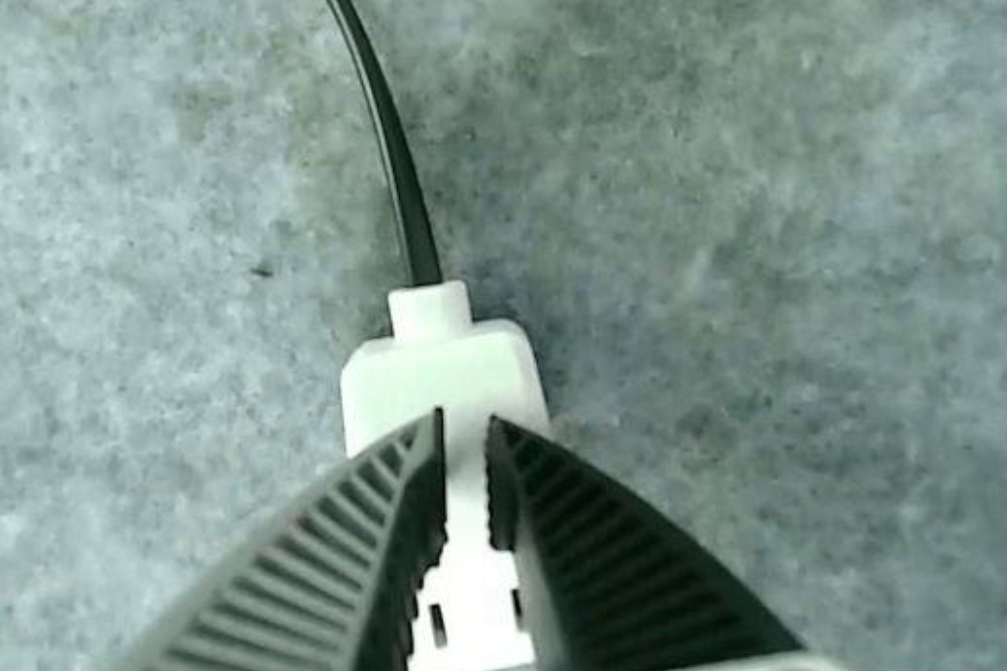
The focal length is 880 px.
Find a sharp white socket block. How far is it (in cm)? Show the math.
Location: (444, 393)
Edge pixels: (418, 289), (495, 670)
Apparent span = sqrt((495 - 418)^2 + (670 - 289)^2) = 389 px
Physical span: about 5.4 cm
Distance from the camera = focal length * physical span / apparent span = 880 * 5.4 / 389 = 12.2 cm
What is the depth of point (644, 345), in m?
0.126
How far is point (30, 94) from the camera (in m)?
0.127
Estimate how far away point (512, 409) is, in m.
0.119
